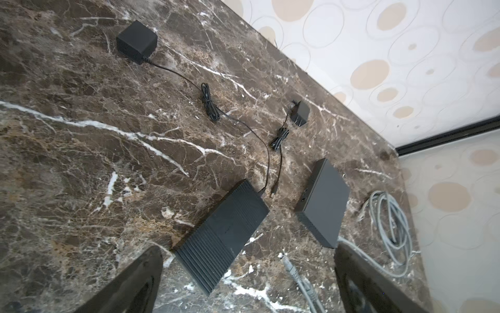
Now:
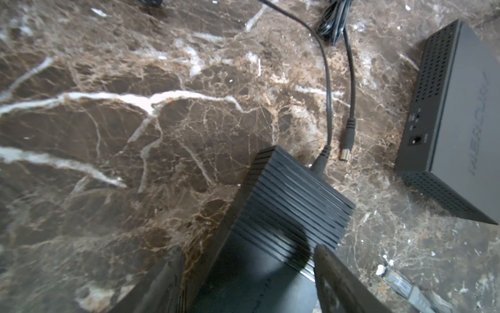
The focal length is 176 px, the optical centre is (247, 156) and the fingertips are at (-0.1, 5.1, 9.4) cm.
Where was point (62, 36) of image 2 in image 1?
[184, 121]
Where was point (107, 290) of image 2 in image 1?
[171, 212]
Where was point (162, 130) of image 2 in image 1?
[206, 161]
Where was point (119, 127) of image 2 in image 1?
[192, 155]
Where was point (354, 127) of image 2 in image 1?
[278, 186]
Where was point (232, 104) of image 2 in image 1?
[232, 161]
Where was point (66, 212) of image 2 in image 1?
[168, 178]
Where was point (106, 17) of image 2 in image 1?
[198, 119]
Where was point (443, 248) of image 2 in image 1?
[313, 259]
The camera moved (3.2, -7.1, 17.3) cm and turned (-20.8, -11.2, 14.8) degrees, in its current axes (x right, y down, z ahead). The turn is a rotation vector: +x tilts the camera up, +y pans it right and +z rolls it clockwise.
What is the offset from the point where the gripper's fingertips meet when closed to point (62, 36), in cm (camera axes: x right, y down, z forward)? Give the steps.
Same point in image 1: (184, 121)
Lens distortion: small
Corrected for the turn = (184, 121) rotated by (20.8, 11.2, -14.8) degrees = (199, 66)
Shift in x = 199 - 62 = 137 px
Pixels from centre = 199 - 247 = -48 px
Depth = (focal length * move right - pixels from centre * move ahead) / shift = (176 * 3.2 - (-48) * 17.3) / 137 = (563.2 - (-830.4)) / 137 = 1393.6 / 137 = 10.2 cm
Right of the camera: about -10.8 cm
Down from the camera: about -6.5 cm
Offset = (right, down, depth) - fingertips = (-10.8, -6.5, 10.2) - (-0.1, 5.1, 9.4) = (-10.7, -11.6, 0.8) cm
Between the fingers? no
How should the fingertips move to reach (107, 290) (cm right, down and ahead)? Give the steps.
Same point in image 1: (171, 212)
Lens distortion: small
Corrected for the turn = (171, 212) rotated by (20.8, 11.2, -14.8) degrees = (219, 157)
Shift in y = 157 - 290 = -133 px
Pixels from centre = 157 - 156 = 1 px
Depth = (focal length * move down - pixels from centre * move ahead) / shift = (176 * (-7.1) - 1 * 17.3) / (-133) = (-1249.6 - 17.3) / (-133) = -1266.9 / (-133) = 9.5 cm
Right of the camera: about -7.7 cm
Down from the camera: about 6.9 cm
Offset = (right, down, depth) - fingertips = (-7.7, 6.9, 9.5) - (-0.1, 5.1, 9.4) = (-7.6, 1.8, 0.1) cm
Between the fingers? no
